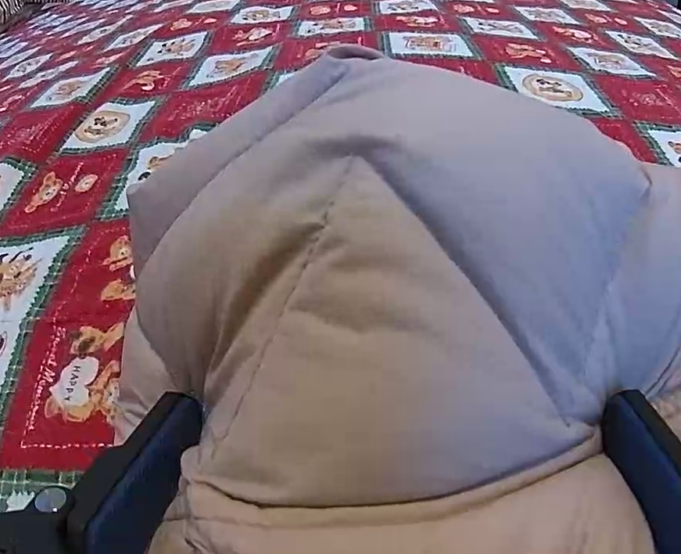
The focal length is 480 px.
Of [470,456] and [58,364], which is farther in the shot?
[58,364]

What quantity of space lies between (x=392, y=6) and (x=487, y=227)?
0.580 metres

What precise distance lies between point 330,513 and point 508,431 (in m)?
0.042

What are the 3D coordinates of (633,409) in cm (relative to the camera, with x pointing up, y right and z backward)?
(-3.2, 6.7, -9.4)

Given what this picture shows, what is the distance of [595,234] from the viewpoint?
0.373ft

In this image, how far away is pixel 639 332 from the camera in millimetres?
114

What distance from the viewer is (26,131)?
37.8 cm

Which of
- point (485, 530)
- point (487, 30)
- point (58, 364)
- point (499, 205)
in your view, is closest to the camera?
point (485, 530)

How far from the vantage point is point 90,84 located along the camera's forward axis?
1.450ft

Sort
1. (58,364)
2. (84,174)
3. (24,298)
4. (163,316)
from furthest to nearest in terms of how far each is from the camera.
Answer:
(84,174)
(24,298)
(58,364)
(163,316)

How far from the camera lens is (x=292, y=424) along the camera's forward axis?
98mm

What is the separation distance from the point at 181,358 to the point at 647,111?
0.405 metres

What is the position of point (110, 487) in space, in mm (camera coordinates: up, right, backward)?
(-39, -44, -78)

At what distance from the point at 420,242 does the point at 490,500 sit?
59 millimetres

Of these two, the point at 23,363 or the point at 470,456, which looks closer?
the point at 470,456

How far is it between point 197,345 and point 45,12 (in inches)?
54.33

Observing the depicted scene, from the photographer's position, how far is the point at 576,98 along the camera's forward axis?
34.8 cm

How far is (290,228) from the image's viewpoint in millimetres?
110

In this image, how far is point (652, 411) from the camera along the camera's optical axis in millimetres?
91

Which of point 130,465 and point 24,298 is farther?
point 24,298

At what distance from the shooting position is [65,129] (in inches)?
14.44

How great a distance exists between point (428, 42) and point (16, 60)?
682 mm

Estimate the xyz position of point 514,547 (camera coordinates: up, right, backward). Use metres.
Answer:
(-0.055, 0.033, -0.081)
